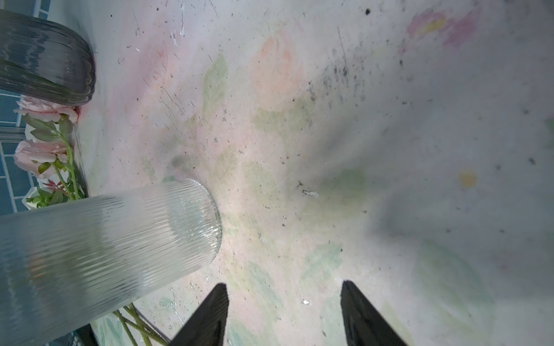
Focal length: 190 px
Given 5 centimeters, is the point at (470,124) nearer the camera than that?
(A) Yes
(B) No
(B)
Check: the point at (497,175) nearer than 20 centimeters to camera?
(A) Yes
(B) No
(A)
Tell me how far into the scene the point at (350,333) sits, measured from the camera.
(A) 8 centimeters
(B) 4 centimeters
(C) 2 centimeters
(A)
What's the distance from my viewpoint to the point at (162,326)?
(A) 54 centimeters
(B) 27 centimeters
(B)
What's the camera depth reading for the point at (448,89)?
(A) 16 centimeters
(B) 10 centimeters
(B)
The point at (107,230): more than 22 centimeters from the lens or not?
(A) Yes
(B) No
(B)
